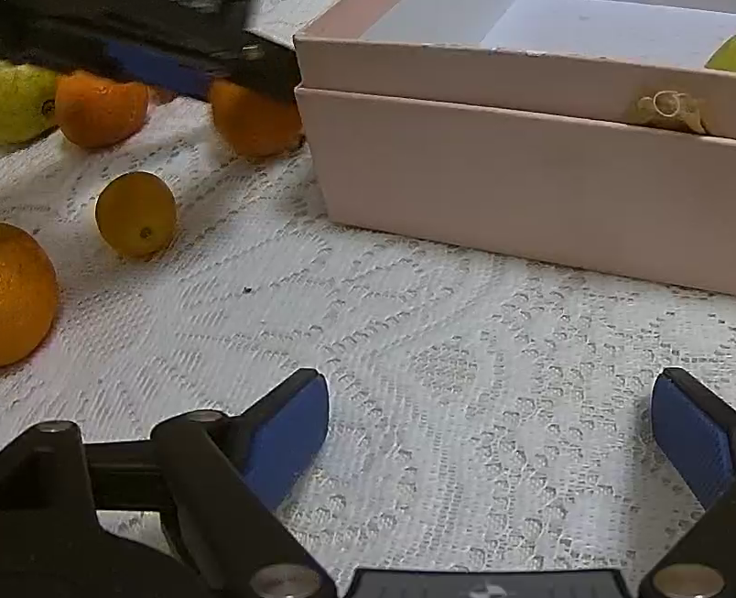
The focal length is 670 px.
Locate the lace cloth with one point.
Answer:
[481,318]

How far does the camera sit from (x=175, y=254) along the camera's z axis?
0.794ft

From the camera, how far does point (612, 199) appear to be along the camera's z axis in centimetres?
18.0

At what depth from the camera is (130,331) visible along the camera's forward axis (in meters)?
0.22

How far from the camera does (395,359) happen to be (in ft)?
0.63

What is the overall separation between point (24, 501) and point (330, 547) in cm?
8.8

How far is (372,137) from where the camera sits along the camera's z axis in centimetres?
20.6

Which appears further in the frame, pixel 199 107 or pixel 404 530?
pixel 199 107

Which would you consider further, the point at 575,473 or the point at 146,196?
the point at 146,196

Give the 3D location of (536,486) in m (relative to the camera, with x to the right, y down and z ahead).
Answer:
(0.038, 0.044, 0.155)

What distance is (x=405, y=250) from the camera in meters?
0.22

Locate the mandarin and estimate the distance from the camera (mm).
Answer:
[252,125], 253 mm

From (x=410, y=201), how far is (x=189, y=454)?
0.14m

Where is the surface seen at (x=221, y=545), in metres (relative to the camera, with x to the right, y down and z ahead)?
(-0.016, 0.025, 0.067)

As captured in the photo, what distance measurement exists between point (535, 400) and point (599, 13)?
24.2 cm

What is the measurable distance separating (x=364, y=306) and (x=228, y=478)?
128 mm

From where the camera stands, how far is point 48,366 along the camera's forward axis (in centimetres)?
21.3

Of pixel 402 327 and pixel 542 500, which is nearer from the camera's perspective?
pixel 542 500

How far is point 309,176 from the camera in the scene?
0.26 metres
